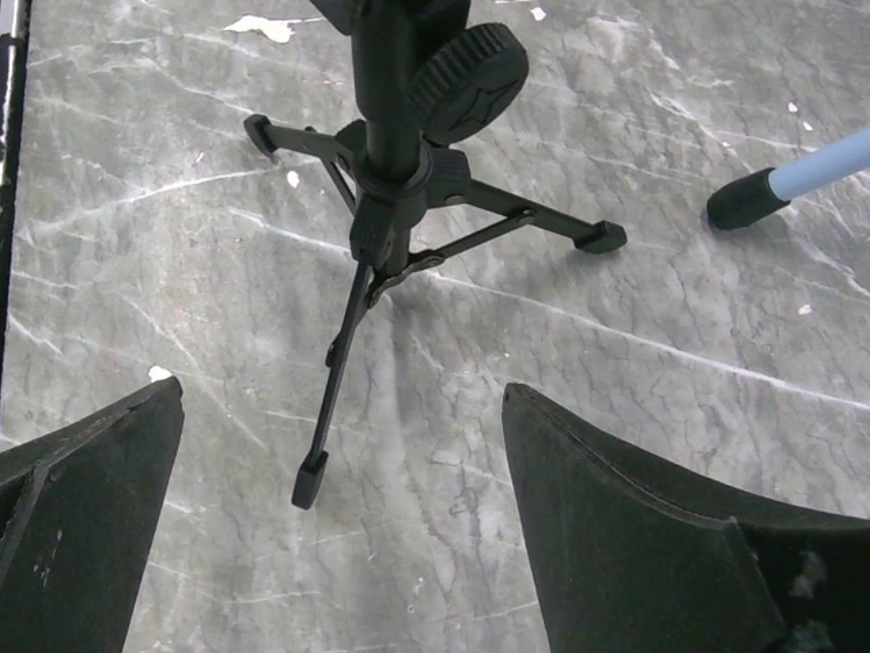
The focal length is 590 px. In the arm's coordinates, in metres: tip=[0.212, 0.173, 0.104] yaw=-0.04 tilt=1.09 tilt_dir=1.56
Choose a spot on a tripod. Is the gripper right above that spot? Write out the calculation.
Tripod: at (439, 71)
Spot straight below the gripper: (362, 421)
Gap right in the image ≈ 0.025 m
Gap up in the image ≈ 0.070 m
Image right, in the arm's axes = (cos(yaw), sin(yaw)) = (cos(-0.04), sin(-0.04)) = (0.999, -0.040)
Image up, in the arm's axes = (-sin(yaw), cos(yaw)) = (0.040, 0.999)
Move = gap right * image right + gap up * image up = 0.025 * (0.999, -0.040) + 0.070 * (0.040, 0.999) = (0.028, 0.069) m
Goal = tip + move = (0.212, 0.173) + (0.028, 0.069) = (0.240, 0.242) m
Distance to move = sqrt(0.028^2 + 0.069^2) = 0.074 m
Lined up (within 0.02 m)? 0.074 >= 0.02, so no
